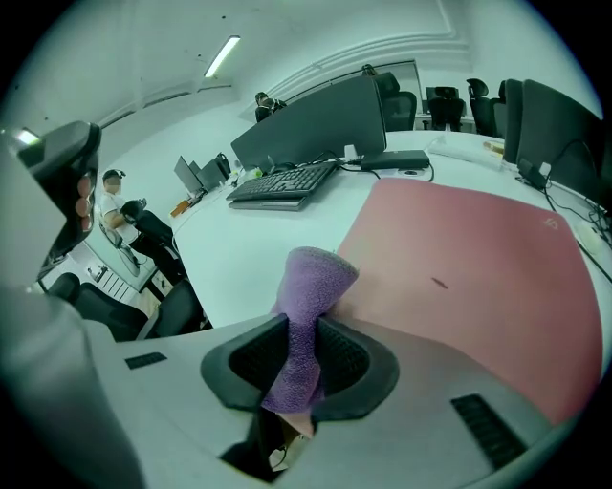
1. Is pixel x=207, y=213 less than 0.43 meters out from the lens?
no
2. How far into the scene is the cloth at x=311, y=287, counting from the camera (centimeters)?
about 9.7 centimeters
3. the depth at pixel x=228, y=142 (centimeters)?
about 322.1 centimeters
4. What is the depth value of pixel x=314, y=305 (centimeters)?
about 9.4 centimeters
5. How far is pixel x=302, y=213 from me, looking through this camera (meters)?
about 0.305 meters
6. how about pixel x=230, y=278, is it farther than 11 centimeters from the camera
yes
